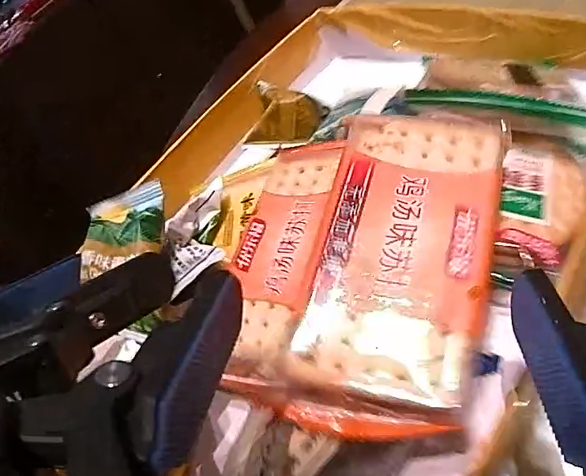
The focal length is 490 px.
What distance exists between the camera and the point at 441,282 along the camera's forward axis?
0.460ft

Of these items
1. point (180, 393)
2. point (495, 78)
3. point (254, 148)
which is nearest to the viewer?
point (180, 393)

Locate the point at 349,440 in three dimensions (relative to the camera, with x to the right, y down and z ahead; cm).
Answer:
(1.5, 6.2, 14.0)

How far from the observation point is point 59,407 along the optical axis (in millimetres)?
82

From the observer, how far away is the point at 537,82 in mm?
188

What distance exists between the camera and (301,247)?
194 millimetres

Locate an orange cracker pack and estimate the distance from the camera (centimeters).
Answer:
[403,251], 14.8 centimeters

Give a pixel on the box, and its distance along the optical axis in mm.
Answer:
[475, 22], 252 mm

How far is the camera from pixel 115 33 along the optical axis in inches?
41.13

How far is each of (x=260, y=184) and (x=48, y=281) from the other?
0.401ft

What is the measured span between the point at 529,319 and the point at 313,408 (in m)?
0.070

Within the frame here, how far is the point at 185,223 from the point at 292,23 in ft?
1.187

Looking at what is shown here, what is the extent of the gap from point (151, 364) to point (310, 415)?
67 mm

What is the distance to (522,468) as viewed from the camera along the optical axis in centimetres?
17.2

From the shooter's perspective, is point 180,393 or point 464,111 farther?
point 464,111

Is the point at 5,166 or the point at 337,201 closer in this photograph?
the point at 337,201

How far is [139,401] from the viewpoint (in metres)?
0.081

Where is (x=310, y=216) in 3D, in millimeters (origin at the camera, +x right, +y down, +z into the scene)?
(7, -9, 201)

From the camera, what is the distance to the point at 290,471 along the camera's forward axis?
0.429ft
